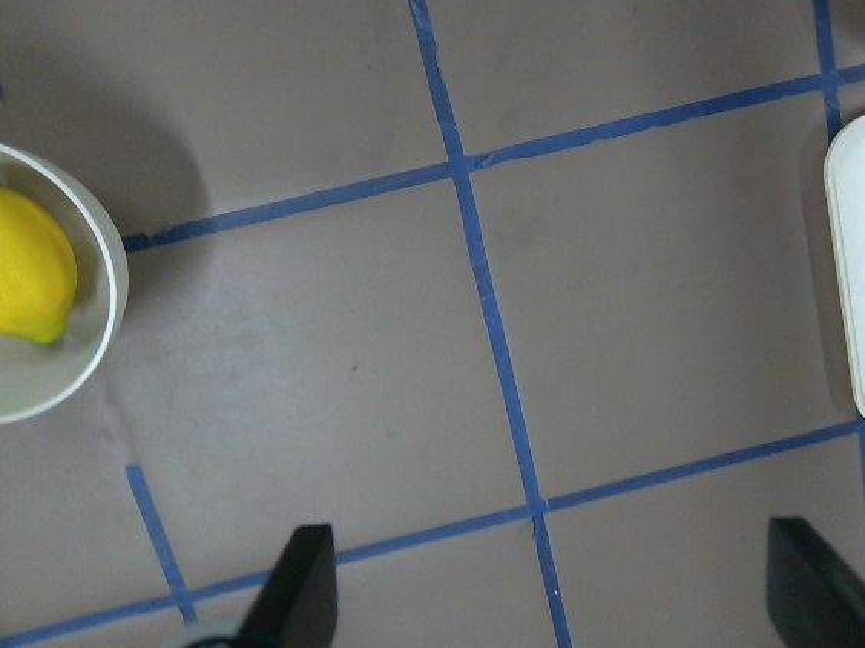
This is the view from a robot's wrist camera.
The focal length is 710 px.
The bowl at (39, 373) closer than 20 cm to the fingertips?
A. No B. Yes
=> A
